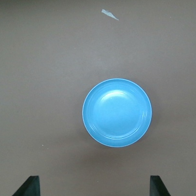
Along the approach direction, how far must the gripper still advance to reach the blue plate near (116, 112)?
~39.0 cm
For the tool to point directly at the blue plate near (116, 112), does it move up or down in the camera picture?
up
gripper has to go left to reach the blue plate near (116, 112)? Answer yes or no.
no
